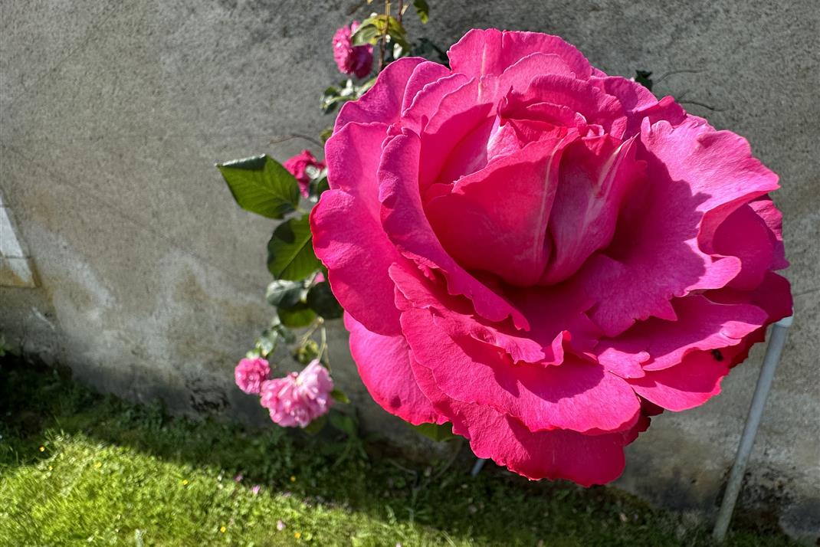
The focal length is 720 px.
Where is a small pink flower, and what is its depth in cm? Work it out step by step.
Pixel: (299, 396)
Edge pixels: (269, 410), (331, 380)
Apparent span = sqrt((331 - 269)**2 + (410 - 380)**2) = 69 px
Physical span ~ 5.7 cm
Depth = focal length * physical span / apparent span = 720 * 5.7 / 69 = 59.5 cm
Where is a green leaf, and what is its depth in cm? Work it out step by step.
Pixel: (261, 185)
Edge pixels: (218, 163), (296, 204)
Apparent span = sqrt((296 - 218)**2 + (204 - 163)**2) = 88 px
Physical span ~ 6.1 cm
Depth = focal length * physical span / apparent span = 720 * 6.1 / 88 = 49.9 cm
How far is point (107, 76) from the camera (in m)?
0.638
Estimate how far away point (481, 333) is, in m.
0.265
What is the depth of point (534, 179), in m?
0.268
